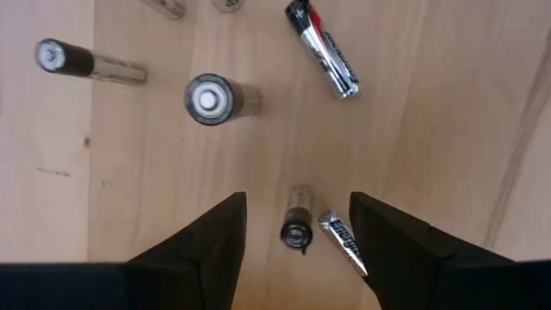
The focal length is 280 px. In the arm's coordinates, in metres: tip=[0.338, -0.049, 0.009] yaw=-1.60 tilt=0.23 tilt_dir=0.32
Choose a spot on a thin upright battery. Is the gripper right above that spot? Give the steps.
Thin upright battery: at (297, 226)
Spot straight below the gripper: (303, 206)
Offset right in the image ≈ -0.002 m
Offset up in the image ≈ 0.002 m
Image right, in the arm's axes = (cos(yaw), sin(yaw)) = (cos(-1.60), sin(-1.60)) = (-0.029, -1.000)
Image up, in the arm's axes = (-sin(yaw), cos(yaw)) = (1.000, -0.029)
Move = offset right · image right + offset up · image up = -0.002 · (-0.029, -1.000) + 0.002 · (1.000, -0.029) = (0.002, 0.002) m
New position = tip + move = (0.338, -0.049) + (0.002, 0.002) = (0.340, -0.047) m
Length of the move = √(0.002² + 0.002²) = 0.003 m
Lined up (within 0.02 m)? 0.003 < 0.02, so yes
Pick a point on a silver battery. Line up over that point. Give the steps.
Silver battery: at (343, 238)
Spot straight below the gripper: (303, 206)
Offset right in the image ≈ 0.018 m
Offset up in the image ≈ -0.017 m
Image right, in the arm's axes = (cos(yaw), sin(yaw)) = (cos(-1.60), sin(-1.60)) = (-0.029, -1.000)
Image up, in the arm's axes = (-sin(yaw), cos(yaw)) = (1.000, -0.029)
Move = offset right · image right + offset up · image up = 0.018 · (-0.029, -1.000) + (-0.017) · (1.000, -0.029) = (-0.018, -0.018) m
New position = tip + move = (0.338, -0.049) + (-0.018, -0.018) = (0.320, -0.067) m
Length of the move = √((-0.018)² + (-0.018)²) = 0.025 m
Lined up before moving (within 0.02 m)? 0.025 ≥ 0.02, so no
